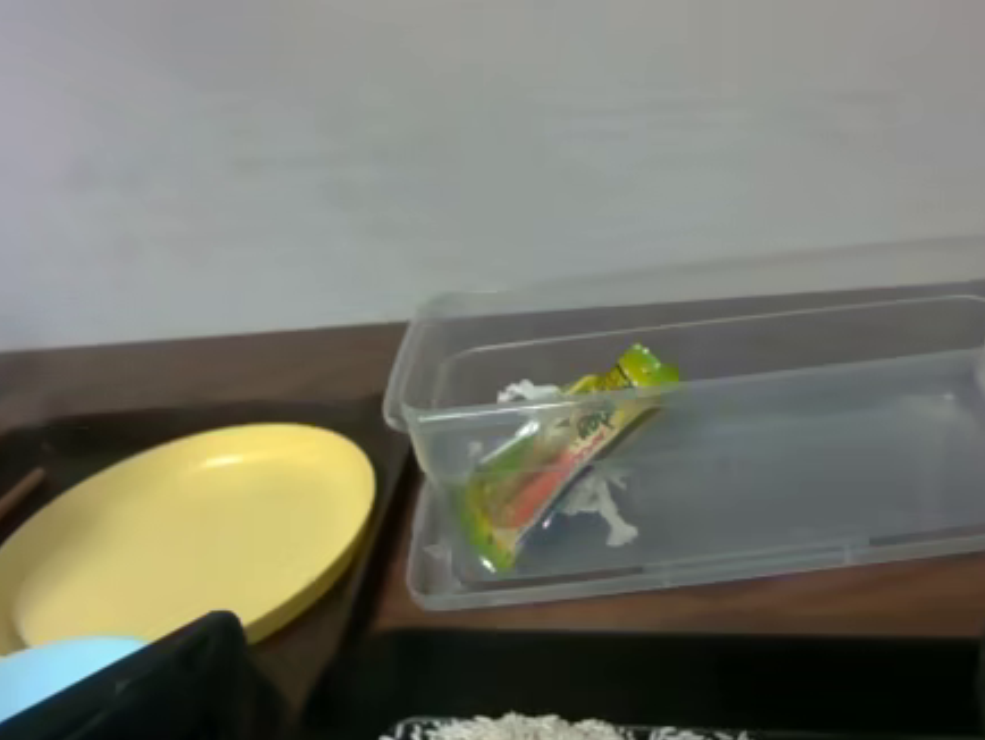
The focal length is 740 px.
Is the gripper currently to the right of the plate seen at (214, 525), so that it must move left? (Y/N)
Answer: Y
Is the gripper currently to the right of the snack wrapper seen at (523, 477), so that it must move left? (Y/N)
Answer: Y
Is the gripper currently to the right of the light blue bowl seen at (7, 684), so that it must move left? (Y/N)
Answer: Y
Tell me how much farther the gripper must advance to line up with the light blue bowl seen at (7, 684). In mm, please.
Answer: Approximately 122mm.
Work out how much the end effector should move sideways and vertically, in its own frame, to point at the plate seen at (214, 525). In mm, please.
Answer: It's 211mm left and 153mm down in the gripper's frame.
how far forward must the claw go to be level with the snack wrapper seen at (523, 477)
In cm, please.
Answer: About 21.9cm, forward only.
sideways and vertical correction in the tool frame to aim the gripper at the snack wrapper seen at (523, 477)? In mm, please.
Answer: Go 36mm left and 98mm down.
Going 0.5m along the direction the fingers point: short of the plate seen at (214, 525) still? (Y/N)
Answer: N
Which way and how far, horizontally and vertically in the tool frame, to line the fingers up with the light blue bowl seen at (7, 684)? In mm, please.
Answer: You'd move 212mm left and 127mm down.
